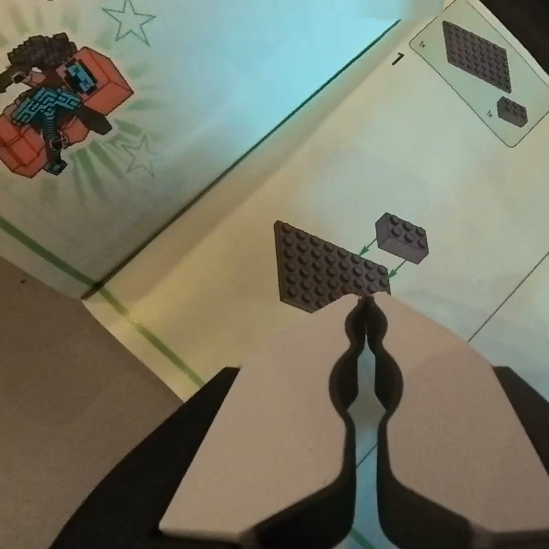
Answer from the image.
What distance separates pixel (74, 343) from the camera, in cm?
16 centimetres.

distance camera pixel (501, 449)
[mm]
Maybe 66 millimetres.

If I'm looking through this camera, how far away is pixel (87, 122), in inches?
I'd say 5 inches.

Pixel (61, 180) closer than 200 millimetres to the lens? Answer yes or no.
yes

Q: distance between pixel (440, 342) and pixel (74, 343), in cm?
About 12 centimetres.

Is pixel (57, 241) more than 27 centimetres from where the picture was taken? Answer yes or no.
no

